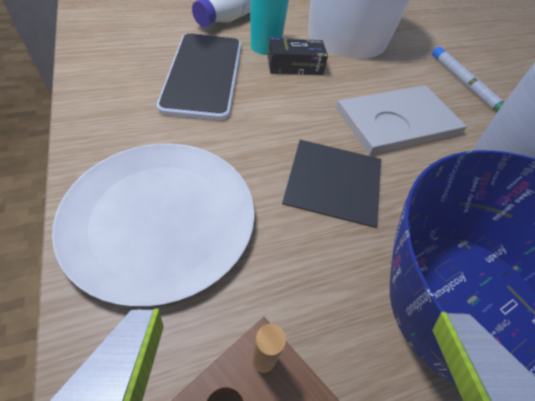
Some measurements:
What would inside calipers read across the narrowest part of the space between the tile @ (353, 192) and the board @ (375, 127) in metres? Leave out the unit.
0.004
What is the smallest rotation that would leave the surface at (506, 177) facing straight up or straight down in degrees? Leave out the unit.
78
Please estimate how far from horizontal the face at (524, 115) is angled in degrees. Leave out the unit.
88
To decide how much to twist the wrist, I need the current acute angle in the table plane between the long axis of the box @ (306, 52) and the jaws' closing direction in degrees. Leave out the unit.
6
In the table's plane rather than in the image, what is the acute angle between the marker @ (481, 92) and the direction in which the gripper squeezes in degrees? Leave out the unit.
69
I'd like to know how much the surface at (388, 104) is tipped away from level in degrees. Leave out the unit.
0
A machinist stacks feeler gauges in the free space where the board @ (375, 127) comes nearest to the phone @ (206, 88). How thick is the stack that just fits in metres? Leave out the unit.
0.113
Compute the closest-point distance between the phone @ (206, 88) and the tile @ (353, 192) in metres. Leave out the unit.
0.077
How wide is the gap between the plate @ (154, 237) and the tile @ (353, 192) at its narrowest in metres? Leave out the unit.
0.027
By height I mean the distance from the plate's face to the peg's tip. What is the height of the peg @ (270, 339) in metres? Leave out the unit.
0.042
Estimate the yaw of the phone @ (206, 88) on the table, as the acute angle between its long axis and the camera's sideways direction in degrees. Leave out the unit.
87
